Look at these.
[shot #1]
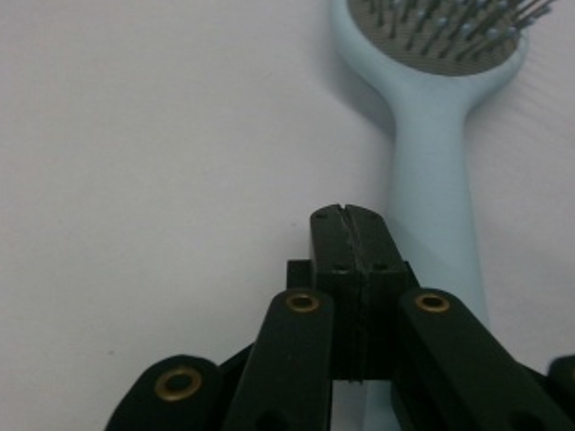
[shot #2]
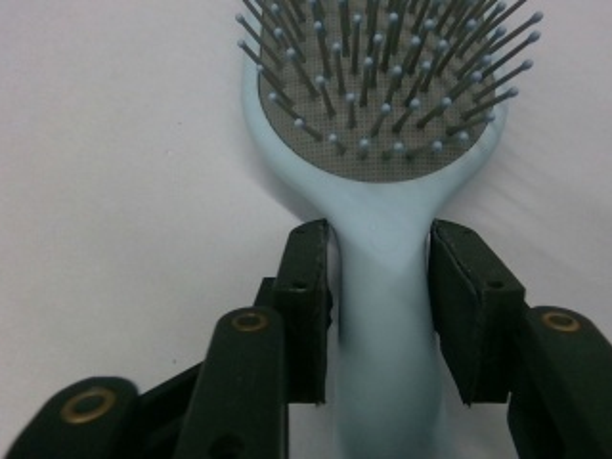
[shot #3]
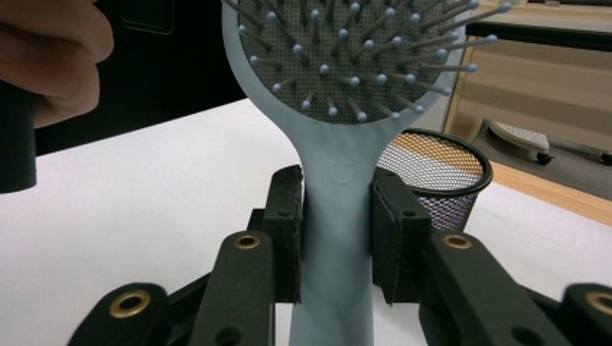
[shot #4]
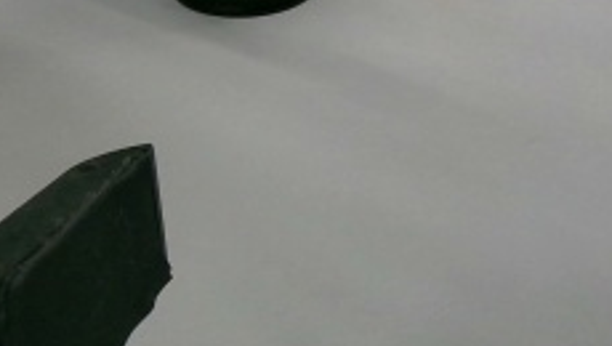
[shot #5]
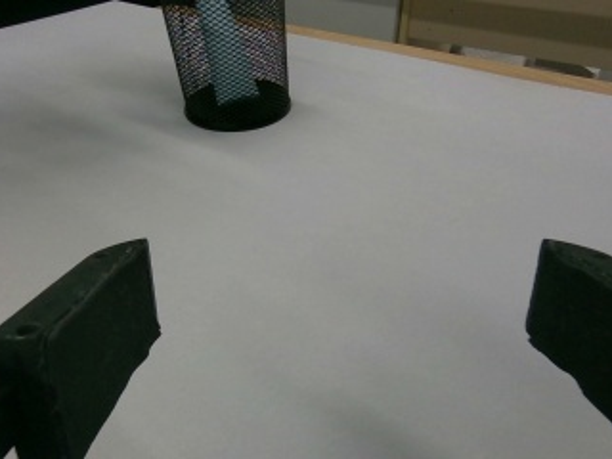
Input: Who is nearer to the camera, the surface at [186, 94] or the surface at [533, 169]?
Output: surface at [533, 169]
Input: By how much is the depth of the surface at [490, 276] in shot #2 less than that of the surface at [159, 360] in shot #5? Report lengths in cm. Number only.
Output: 9.2
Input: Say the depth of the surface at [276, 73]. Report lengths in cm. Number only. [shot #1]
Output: 14.8
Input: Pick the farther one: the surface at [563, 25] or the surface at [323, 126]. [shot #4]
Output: surface at [563, 25]
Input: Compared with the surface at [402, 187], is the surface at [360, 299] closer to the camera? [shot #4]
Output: Yes.
